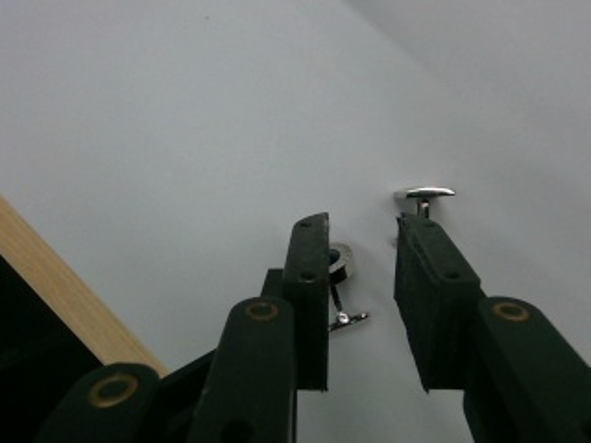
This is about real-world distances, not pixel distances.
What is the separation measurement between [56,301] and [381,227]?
0.110 m

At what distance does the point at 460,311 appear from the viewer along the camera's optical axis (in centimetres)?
7.1

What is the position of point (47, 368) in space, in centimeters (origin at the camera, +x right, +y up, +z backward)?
(-8.2, -4.9, -14.0)

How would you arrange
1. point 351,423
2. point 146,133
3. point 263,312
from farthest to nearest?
point 146,133 → point 351,423 → point 263,312

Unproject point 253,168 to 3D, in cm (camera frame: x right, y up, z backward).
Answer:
(-1.4, 1.8, -14.3)

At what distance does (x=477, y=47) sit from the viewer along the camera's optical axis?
5.86 inches

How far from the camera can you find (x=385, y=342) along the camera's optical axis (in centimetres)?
12.9

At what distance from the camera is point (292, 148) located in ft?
0.471

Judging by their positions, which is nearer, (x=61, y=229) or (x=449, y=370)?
(x=449, y=370)

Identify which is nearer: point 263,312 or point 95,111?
point 263,312

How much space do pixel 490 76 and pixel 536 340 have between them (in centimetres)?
12.0

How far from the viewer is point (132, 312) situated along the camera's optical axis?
0.441ft

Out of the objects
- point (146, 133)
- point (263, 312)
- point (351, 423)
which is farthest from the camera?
point (146, 133)

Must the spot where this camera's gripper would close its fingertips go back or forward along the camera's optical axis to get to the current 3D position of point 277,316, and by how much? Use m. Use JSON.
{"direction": "back", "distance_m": 0.042}

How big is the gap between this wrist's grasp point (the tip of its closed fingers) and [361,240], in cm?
2.5

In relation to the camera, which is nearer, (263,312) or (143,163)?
(263,312)

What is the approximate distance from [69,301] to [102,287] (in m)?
0.011

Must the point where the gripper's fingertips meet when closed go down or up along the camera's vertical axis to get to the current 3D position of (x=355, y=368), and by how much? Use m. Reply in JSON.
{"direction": "down", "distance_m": 0.041}

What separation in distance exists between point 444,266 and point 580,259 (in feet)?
0.298

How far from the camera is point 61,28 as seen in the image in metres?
0.155

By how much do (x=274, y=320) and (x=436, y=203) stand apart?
90 mm

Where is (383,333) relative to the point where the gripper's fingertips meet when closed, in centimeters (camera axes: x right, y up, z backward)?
(1.0, -3.0, -1.9)

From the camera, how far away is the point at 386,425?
12.5 cm

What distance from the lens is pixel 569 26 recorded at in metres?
0.149

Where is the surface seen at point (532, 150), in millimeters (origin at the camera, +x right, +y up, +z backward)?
(87, 26, -140)

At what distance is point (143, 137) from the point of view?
146mm

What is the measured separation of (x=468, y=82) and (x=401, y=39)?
30 mm
